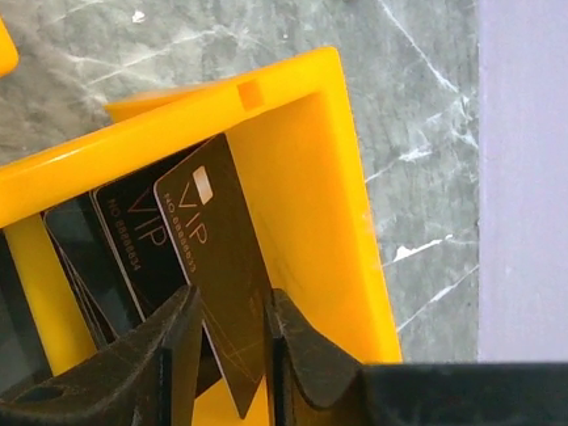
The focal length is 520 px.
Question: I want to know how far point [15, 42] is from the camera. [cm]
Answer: ~16.0cm.

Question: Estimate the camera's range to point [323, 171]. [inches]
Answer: ~6.2in.

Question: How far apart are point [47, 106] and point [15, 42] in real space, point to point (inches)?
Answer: ~0.9in.

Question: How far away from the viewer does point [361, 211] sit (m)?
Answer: ~0.162m.

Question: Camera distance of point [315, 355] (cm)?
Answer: ~8.8cm.

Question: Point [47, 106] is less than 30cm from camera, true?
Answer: Yes.

